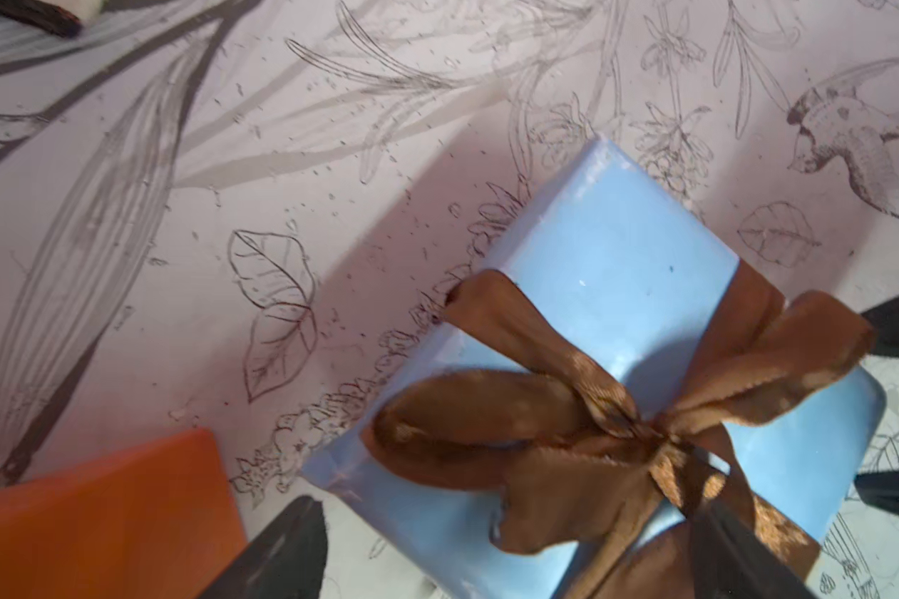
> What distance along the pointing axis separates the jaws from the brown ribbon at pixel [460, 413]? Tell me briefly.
3.1 cm.
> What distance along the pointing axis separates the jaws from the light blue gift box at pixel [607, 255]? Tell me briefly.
7.1 cm.
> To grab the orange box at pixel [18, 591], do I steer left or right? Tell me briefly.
Going by the photo, left.
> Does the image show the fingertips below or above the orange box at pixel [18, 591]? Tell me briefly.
In the image, the fingertips are above the orange box at pixel [18, 591].
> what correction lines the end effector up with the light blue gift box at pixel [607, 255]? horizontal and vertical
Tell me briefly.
Move 3.0 cm to the right and 2.0 cm up.
